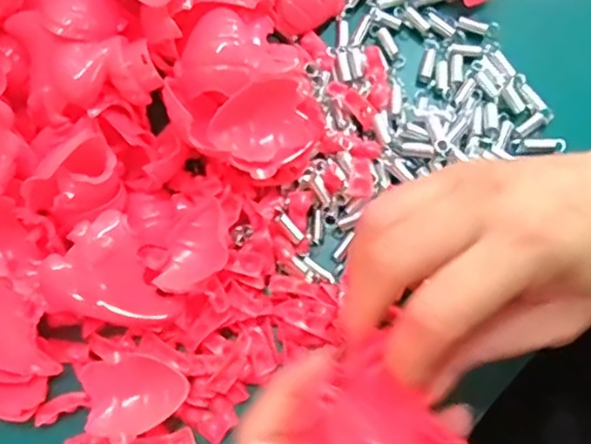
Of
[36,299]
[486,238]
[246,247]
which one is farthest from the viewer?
[246,247]

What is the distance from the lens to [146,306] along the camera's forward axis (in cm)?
29.2

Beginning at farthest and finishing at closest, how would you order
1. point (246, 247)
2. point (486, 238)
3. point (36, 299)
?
point (246, 247) > point (36, 299) > point (486, 238)

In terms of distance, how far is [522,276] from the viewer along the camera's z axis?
0.684 ft

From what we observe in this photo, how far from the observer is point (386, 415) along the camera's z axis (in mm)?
233

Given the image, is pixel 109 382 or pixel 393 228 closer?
pixel 393 228

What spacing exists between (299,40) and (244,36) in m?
0.054

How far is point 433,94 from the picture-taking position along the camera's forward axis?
33.8cm

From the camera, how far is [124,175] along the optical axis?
304mm

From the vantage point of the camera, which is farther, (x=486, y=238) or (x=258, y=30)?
(x=258, y=30)

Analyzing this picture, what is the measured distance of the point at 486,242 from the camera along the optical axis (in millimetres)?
209

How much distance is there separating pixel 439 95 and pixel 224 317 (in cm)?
16.3

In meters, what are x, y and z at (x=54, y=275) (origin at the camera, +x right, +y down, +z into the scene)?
(-0.106, 0.024, 0.272)

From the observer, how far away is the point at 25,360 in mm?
295

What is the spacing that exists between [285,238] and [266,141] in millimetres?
48

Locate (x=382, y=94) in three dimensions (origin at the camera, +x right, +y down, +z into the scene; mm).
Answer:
(45, -66, 326)

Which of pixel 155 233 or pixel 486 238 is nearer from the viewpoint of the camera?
pixel 486 238

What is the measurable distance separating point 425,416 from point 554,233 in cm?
8.4

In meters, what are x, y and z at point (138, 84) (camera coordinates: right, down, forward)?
(-0.072, -0.063, 0.287)

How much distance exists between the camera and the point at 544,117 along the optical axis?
331 millimetres

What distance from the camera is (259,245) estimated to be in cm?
29.7

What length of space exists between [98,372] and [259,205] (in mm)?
109

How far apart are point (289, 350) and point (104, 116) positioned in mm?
141
